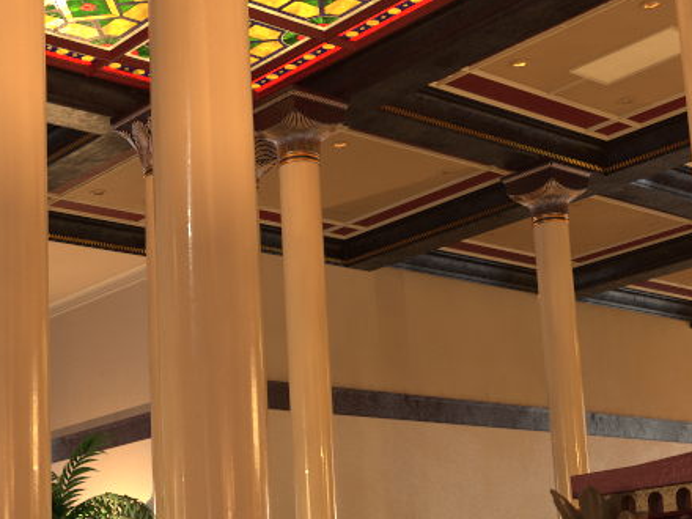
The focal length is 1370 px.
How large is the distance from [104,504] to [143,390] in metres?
12.7

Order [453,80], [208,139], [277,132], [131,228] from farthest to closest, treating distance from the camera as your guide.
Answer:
[131,228]
[453,80]
[277,132]
[208,139]

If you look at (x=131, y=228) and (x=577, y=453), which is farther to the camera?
(x=131, y=228)

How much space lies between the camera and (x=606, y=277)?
62.4 feet

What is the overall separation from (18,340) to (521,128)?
10.2 m

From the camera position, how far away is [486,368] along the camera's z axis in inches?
736

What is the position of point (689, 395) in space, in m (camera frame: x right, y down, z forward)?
(5.52, 2.19, 21.94)

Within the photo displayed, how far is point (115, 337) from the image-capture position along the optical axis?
1834 centimetres

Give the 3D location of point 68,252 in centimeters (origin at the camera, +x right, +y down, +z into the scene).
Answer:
(-349, -8, 1723)

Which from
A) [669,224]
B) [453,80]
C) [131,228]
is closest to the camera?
[453,80]

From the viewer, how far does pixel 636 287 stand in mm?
20651

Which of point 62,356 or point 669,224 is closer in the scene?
point 669,224

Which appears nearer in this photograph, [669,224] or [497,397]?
[669,224]

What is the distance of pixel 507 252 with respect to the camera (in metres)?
18.3

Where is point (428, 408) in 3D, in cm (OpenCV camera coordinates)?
(112, 194, 1770)

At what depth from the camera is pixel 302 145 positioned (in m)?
11.8

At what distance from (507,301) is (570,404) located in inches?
232

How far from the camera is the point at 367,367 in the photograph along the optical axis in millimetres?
17131

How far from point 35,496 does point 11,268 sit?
659 millimetres

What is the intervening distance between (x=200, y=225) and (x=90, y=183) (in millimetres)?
10152

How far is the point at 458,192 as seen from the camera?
1570cm

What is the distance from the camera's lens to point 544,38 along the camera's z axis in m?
11.9

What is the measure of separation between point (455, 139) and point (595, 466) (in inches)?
328
